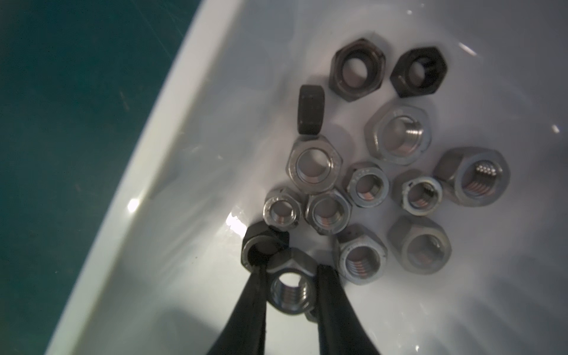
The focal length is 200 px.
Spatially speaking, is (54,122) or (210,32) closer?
(210,32)

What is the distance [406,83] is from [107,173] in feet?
0.512

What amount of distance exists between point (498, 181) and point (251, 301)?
11.9 cm

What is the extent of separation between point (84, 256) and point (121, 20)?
0.124 metres

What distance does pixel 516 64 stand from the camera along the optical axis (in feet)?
0.293

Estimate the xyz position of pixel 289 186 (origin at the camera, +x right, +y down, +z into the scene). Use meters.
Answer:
(0.004, 0.006, 0.103)

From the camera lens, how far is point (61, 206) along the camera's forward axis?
11.4cm

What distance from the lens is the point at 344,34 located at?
3.52 inches

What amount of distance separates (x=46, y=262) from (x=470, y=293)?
0.245 metres

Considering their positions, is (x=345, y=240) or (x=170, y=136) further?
(x=345, y=240)

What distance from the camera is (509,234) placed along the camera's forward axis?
0.102m

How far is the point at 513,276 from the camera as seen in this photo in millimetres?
99

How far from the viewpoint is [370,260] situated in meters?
0.101

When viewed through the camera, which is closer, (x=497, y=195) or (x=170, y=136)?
(x=170, y=136)

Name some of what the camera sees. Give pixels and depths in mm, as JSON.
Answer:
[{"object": "silver nut", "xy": [292, 288], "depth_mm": 93}, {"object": "black nut", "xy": [261, 243], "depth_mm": 97}]

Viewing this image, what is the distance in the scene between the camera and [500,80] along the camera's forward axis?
3.57 inches

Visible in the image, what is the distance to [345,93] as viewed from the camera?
8.7 cm

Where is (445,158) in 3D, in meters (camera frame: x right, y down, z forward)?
(0.080, -0.007, 0.097)
